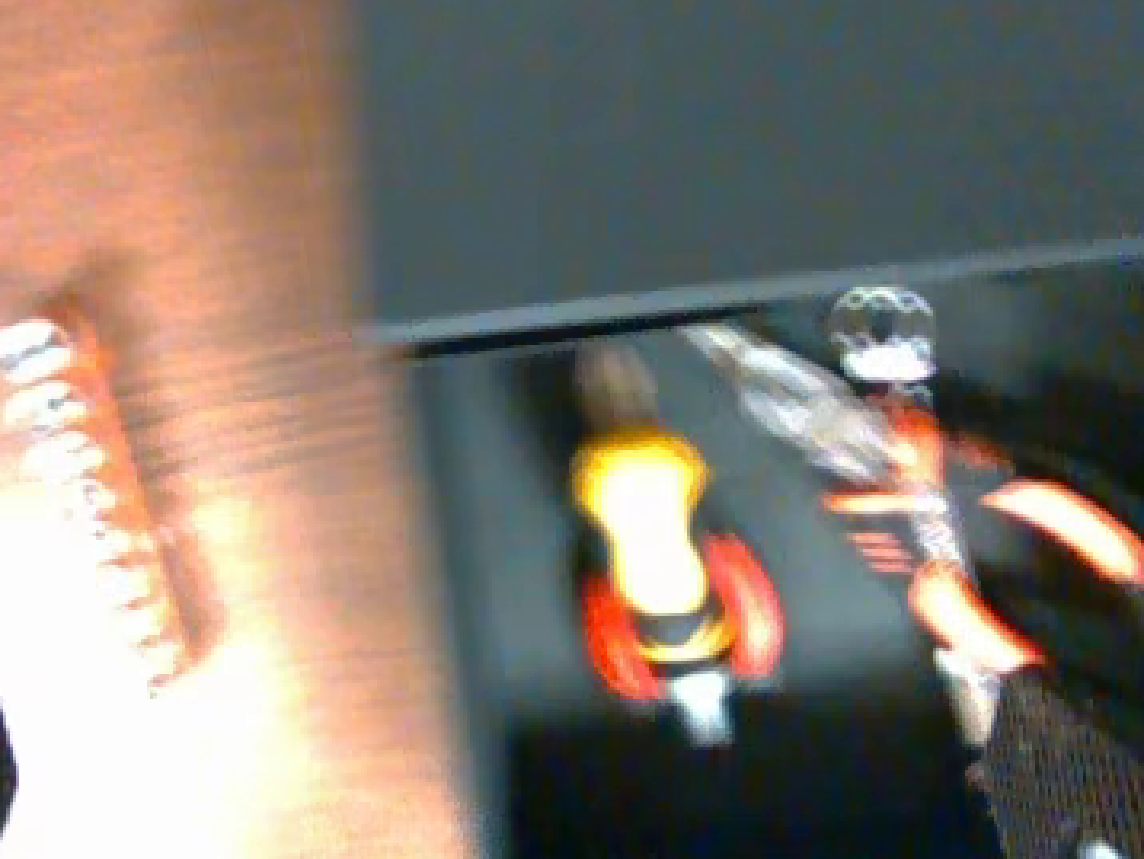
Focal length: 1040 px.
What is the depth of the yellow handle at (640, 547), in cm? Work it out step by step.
Actual size ~ 4.7 cm
Endpoints: (640, 429), (640, 611)
Apparent size = 611 - 429 = 182 px
Distance = focal length * actual size / apparent size = 1040 * 4.7 / 182 = 26.9 cm
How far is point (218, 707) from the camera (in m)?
0.320
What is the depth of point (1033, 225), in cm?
19.5
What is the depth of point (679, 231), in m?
0.202
